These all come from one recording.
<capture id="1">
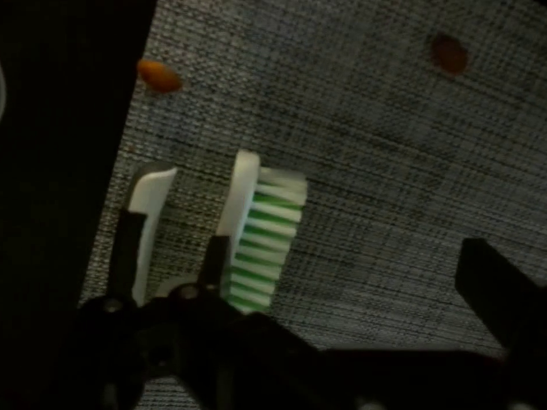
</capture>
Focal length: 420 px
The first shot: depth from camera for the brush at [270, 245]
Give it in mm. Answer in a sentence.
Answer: The brush at [270, 245] sits 178 mm from the camera.
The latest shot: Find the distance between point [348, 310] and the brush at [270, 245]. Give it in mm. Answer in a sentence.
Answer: The 3D distance between point [348, 310] and the brush at [270, 245] comes to 73 mm.
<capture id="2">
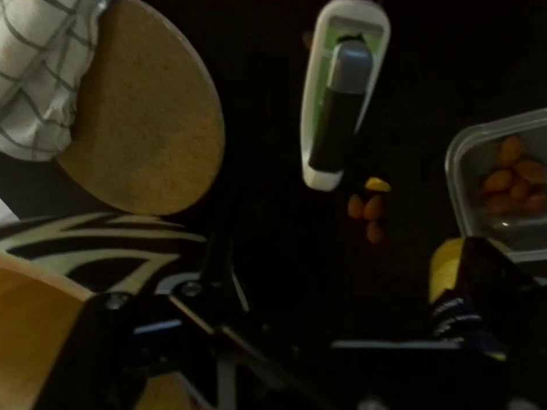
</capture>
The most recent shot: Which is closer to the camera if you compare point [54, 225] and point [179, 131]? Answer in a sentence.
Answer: In the comparison between point [54, 225] and point [179, 131], the closer to the camera is point [54, 225].
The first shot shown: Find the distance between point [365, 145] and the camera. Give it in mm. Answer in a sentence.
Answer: The photo places point [365, 145] at a depth of 193 mm.
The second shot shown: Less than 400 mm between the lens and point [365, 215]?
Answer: yes
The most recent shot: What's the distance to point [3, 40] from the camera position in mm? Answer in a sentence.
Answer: Judging by eye, point [3, 40] is 281 mm from the camera.
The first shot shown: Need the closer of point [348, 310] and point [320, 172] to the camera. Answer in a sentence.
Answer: Measured from the camera, the closer of point [348, 310] and point [320, 172] is point [320, 172].
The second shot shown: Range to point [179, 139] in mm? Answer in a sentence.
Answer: In camera coordinates, point [179, 139] has a depth of 323 mm.
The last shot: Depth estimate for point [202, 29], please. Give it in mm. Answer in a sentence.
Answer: Seen from the camera, point [202, 29] lies at a depth of 284 mm.
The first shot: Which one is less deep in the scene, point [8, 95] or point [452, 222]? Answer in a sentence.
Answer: Between point [8, 95] and point [452, 222], the one closer to the camera is point [8, 95].
